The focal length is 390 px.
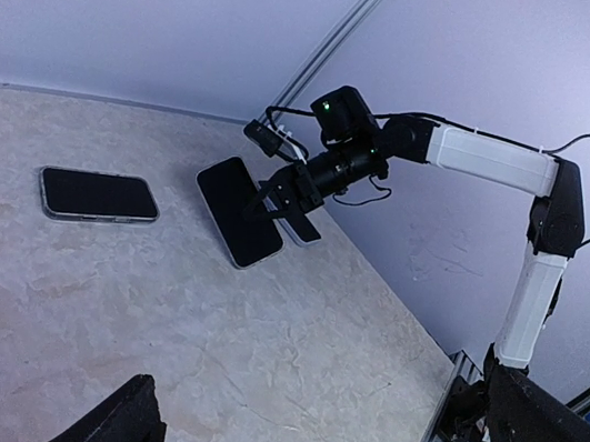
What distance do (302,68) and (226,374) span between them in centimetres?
75.9

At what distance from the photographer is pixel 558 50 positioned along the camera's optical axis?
0.625 metres

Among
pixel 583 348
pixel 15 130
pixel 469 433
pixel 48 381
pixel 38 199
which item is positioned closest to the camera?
pixel 48 381

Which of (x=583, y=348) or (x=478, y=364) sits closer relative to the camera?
(x=583, y=348)

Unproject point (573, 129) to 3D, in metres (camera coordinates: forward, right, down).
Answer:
(0.630, 0.555, -0.179)

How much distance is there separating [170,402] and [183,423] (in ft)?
0.074

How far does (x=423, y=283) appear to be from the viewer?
2.725 feet

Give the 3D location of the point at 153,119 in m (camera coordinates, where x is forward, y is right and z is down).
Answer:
(0.642, -0.248, -0.175)

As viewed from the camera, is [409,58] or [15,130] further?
[409,58]

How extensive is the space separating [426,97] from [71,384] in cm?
81.0

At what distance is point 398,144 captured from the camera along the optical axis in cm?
48.2

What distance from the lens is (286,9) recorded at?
2.346 ft

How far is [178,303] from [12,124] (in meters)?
0.312

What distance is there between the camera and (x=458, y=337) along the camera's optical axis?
795 mm

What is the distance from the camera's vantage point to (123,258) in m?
0.403

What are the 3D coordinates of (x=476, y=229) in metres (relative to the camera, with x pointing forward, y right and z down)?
(0.759, 0.376, 0.020)

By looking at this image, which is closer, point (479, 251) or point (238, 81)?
point (479, 251)

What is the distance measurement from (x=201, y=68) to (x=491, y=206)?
645 millimetres

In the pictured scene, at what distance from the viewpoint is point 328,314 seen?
22.83 inches

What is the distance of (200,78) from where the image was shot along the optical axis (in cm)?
73.1

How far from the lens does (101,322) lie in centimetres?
33.0

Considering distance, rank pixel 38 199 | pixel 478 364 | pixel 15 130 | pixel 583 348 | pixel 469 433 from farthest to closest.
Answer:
pixel 478 364 > pixel 583 348 > pixel 469 433 > pixel 15 130 > pixel 38 199

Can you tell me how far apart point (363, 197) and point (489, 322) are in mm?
402
